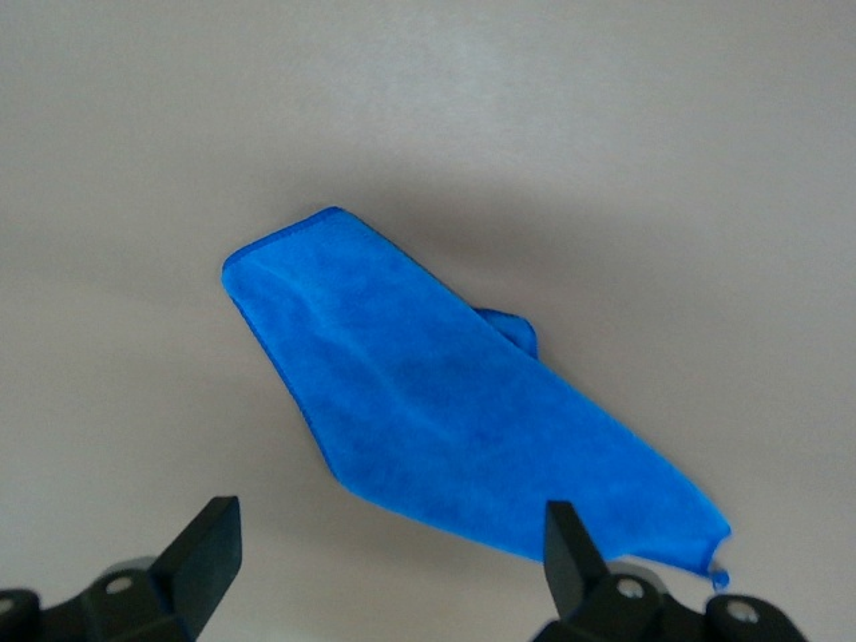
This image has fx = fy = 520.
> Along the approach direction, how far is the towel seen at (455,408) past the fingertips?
16.9 centimetres
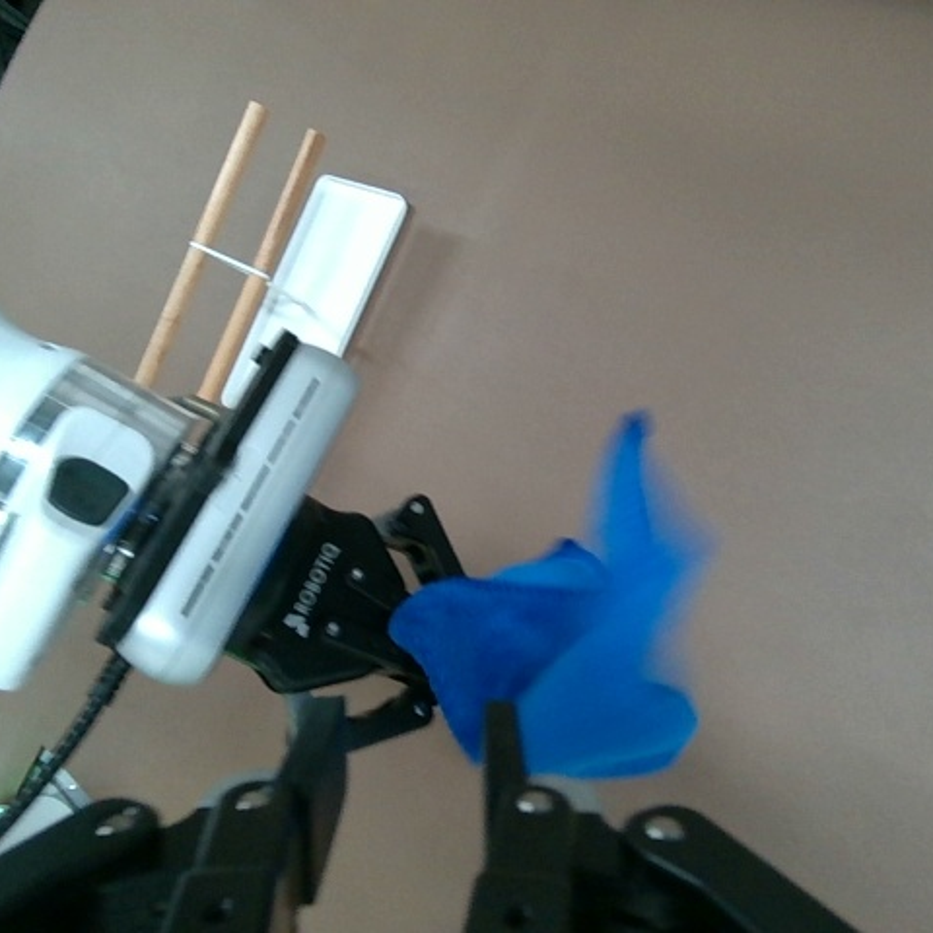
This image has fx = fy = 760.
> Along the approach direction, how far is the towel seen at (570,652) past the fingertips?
3.8 centimetres
